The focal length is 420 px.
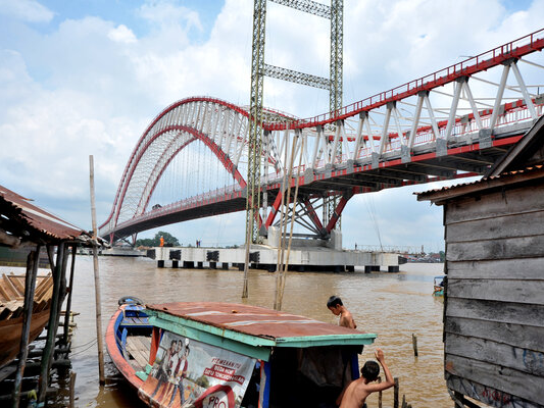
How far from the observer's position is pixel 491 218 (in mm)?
5159

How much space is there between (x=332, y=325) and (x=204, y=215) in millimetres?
64640

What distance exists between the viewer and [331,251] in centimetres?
4307

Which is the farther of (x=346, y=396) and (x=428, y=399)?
(x=428, y=399)

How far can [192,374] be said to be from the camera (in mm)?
5496

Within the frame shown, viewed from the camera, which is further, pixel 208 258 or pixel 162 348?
pixel 208 258

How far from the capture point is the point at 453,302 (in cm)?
557

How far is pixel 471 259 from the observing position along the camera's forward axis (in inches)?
211

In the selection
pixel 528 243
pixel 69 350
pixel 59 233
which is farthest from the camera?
pixel 69 350

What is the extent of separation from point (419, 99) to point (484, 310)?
25.4 meters

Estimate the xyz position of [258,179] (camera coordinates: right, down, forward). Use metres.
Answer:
(-1.32, -2.52, 42.13)

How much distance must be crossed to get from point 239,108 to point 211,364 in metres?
51.8

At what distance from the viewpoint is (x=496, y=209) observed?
5.11 meters

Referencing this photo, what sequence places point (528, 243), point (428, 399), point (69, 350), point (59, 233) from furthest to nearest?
point (69, 350)
point (428, 399)
point (59, 233)
point (528, 243)

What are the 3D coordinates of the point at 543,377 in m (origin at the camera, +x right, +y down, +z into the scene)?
(2.88, 1.85, 4.39)

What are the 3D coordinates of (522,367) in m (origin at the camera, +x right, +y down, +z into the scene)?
(2.79, 1.82, 4.61)

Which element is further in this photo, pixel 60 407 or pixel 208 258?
pixel 208 258

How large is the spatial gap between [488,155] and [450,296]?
75.6 feet

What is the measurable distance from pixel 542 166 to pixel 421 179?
31.0m

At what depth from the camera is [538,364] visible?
4441 mm

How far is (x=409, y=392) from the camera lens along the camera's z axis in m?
7.77

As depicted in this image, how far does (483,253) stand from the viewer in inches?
205

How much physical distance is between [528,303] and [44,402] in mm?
7068
